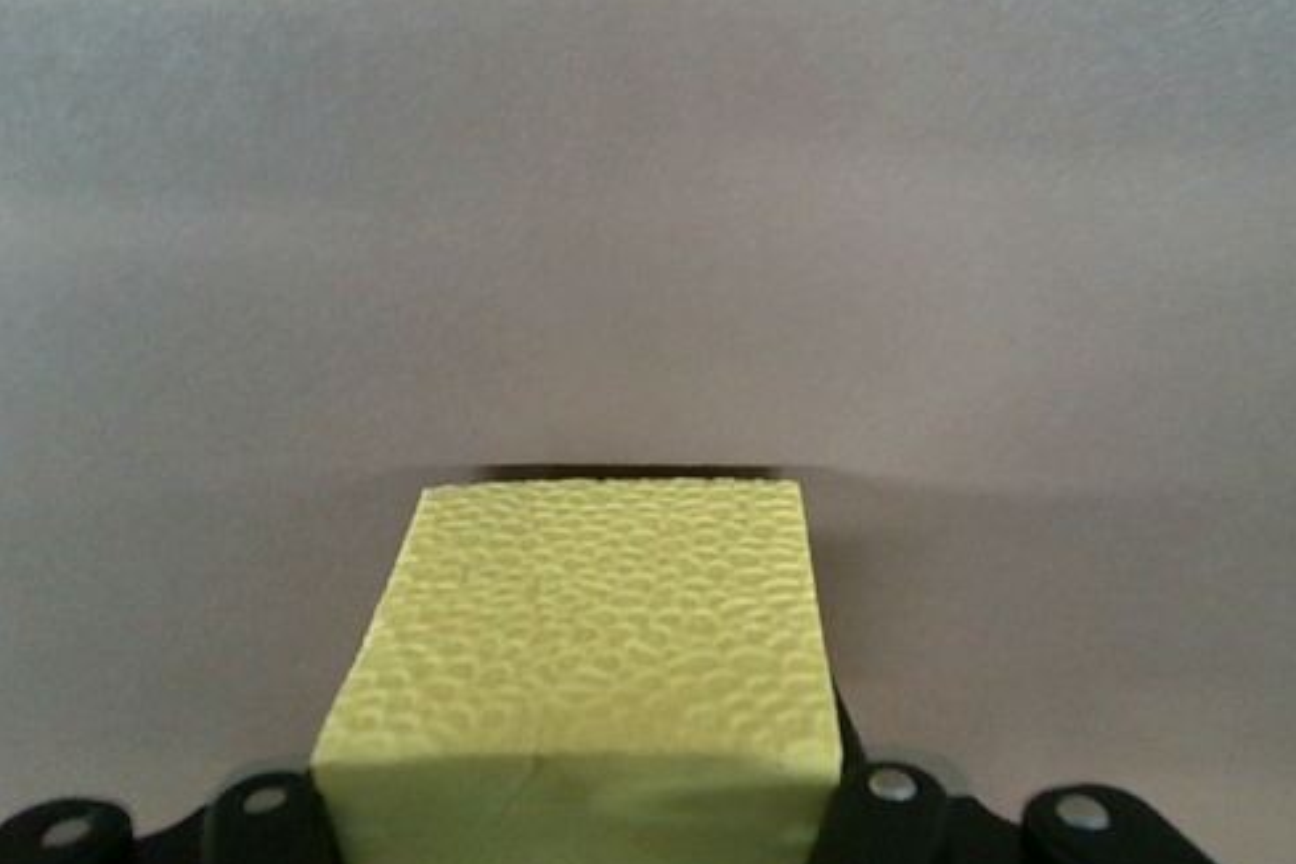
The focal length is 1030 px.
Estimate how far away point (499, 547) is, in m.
0.147
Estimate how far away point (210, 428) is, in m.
0.173
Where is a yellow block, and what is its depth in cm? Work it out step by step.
Position in the image: (579, 746)
Endpoints: (332, 711), (833, 711)
Apparent size = 833 − 332 = 501 px
True size ≈ 5.7 cm
Depth = focal length × true size ÷ apparent size = 1030 × 5.7 ÷ 501 = 11.7 cm
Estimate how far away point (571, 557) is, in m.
0.143
